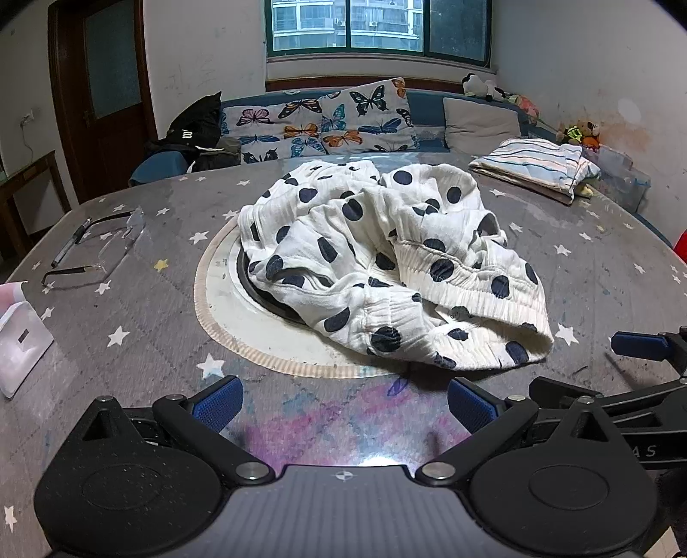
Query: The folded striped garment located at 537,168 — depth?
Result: Estimated at 446 millimeters.
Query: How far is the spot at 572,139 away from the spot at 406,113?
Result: About 1104 millimeters apart.
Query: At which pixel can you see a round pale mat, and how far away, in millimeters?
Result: 228,318, 241 millimeters
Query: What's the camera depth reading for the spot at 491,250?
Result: The camera is 226 millimeters from the spot at 491,250.
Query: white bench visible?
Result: no
